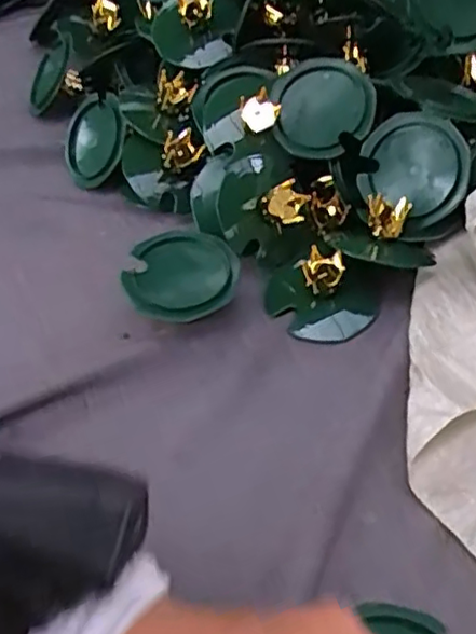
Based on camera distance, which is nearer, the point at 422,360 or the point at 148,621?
the point at 148,621

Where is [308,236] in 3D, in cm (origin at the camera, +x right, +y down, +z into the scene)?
(5.0, -5.8, 49.6)

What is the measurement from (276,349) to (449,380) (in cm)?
10.6

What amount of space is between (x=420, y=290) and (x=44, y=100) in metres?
0.376

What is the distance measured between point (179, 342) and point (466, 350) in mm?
176

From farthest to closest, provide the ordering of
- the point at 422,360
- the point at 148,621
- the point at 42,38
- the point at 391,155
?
1. the point at 42,38
2. the point at 391,155
3. the point at 422,360
4. the point at 148,621

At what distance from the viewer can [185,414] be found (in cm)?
41.4

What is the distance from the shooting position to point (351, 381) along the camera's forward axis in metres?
0.429

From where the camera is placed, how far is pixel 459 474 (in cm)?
38.9

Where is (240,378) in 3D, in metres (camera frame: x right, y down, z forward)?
(0.001, 0.038, 0.427)

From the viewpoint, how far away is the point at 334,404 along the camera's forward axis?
416mm

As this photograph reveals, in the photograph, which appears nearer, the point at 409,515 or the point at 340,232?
the point at 409,515

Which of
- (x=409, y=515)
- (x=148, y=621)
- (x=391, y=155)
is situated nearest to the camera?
(x=148, y=621)

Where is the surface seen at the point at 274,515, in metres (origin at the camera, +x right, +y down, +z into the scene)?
(0.020, 0.107, 0.381)

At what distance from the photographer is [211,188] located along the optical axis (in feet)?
1.692

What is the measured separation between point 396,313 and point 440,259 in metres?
0.053

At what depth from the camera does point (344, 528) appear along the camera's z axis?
1.227 feet

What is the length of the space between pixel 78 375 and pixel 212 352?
8.3cm

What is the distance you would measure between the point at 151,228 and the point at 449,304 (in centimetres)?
21.7

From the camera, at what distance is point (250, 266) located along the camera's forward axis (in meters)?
0.486

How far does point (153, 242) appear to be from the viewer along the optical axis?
1.518ft

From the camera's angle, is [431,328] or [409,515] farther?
[431,328]

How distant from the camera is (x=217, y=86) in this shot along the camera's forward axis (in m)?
0.514
